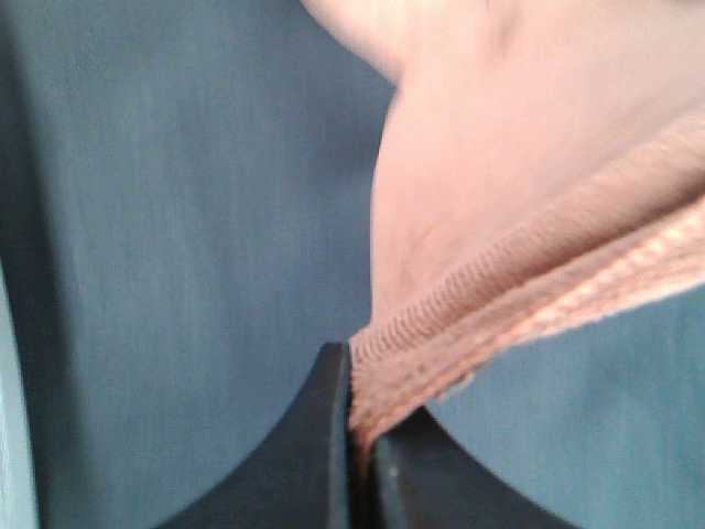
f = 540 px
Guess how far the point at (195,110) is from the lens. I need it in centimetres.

33.9 cm

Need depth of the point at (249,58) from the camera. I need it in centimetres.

34.6 cm

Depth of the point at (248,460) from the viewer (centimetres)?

7.4 cm

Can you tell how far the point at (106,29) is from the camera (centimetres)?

34.3 cm

